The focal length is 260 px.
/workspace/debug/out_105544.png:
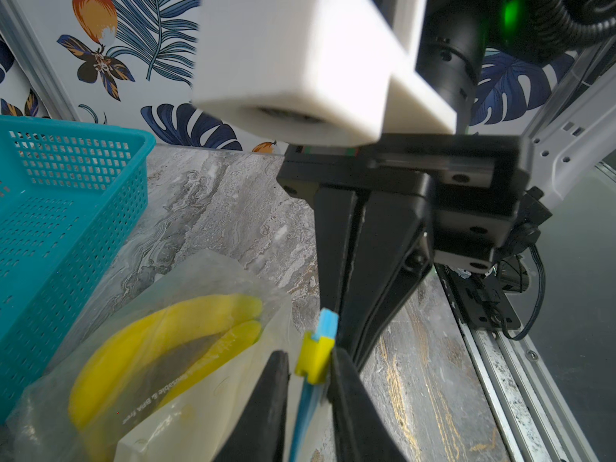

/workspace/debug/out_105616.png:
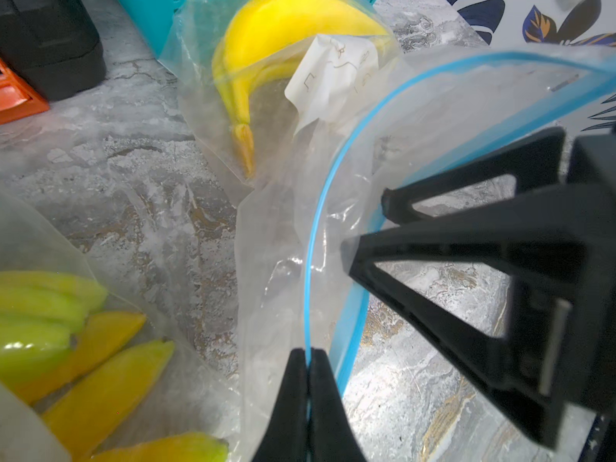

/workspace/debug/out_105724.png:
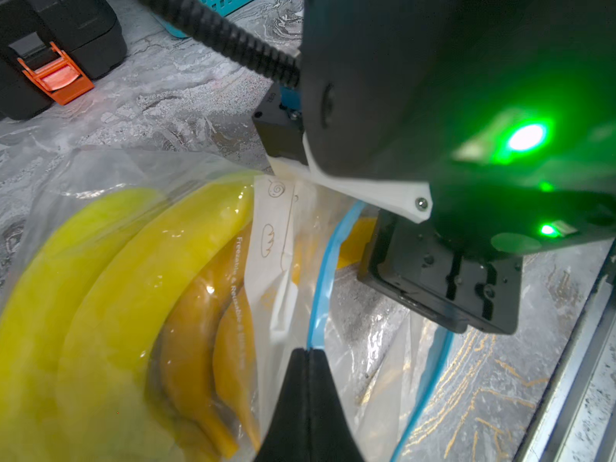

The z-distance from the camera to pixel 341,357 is 7.9 inches.
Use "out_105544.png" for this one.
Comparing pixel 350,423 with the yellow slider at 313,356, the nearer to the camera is pixel 350,423.
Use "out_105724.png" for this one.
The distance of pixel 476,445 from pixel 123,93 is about 16.5 inches.
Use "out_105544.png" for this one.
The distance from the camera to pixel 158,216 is 16.3 inches.
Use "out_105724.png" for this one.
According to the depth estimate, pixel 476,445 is 7.5 inches from the camera.
